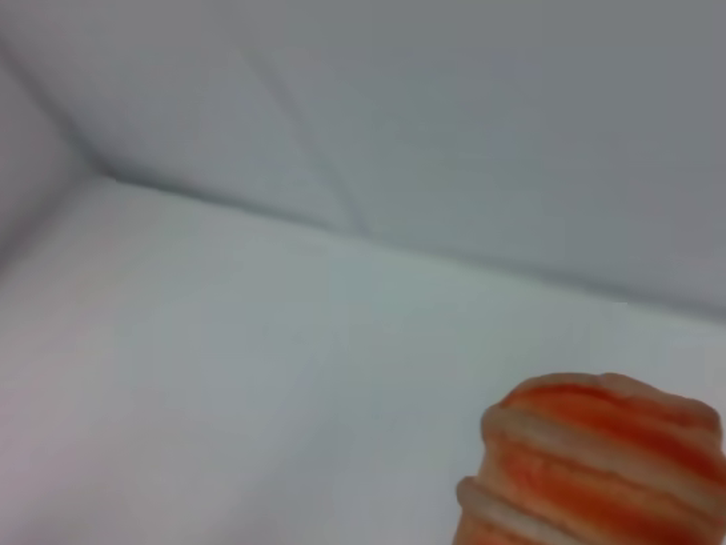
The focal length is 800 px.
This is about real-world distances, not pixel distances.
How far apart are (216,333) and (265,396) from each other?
0.083 m

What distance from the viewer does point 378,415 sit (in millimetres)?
484

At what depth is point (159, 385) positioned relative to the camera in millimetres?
584

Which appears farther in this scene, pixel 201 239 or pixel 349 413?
pixel 201 239

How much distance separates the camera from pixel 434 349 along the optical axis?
1.629 ft

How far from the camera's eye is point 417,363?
496 mm

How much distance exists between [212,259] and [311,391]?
0.607 ft

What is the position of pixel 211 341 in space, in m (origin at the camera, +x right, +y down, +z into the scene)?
(-0.111, 0.051, 0.591)

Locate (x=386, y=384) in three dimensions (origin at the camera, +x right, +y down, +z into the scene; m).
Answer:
(0.015, 0.069, 0.496)

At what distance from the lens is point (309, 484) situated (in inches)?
18.59

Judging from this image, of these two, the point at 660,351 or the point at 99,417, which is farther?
the point at 99,417

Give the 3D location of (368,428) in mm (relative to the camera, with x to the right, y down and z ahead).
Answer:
(3, 93, 482)

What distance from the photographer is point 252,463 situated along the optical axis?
501mm

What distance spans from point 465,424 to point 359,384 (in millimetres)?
81

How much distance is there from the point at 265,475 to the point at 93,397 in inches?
7.29

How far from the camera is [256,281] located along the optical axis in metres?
0.614

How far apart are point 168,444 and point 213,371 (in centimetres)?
5.9

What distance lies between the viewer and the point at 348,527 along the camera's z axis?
1.452ft

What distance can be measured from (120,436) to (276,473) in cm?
14.1

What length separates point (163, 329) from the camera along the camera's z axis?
2.048ft

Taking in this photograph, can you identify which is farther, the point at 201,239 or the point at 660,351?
the point at 201,239
